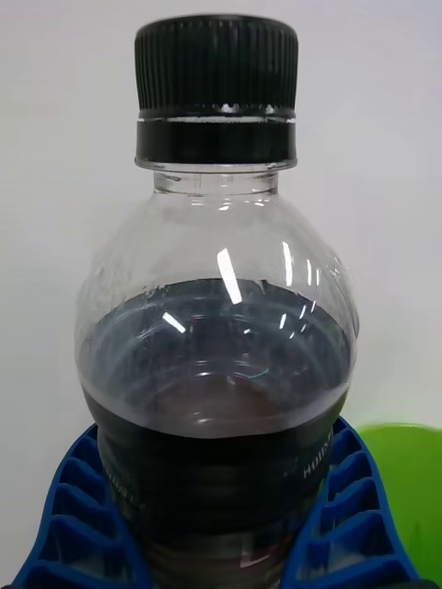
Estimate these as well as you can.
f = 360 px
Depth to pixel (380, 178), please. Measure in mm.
256 mm
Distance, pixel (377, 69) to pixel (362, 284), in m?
0.145 m
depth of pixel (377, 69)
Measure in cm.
22.7 cm
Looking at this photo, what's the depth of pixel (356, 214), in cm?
25.4 cm
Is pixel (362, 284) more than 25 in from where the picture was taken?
Nope
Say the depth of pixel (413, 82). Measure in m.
0.246 m
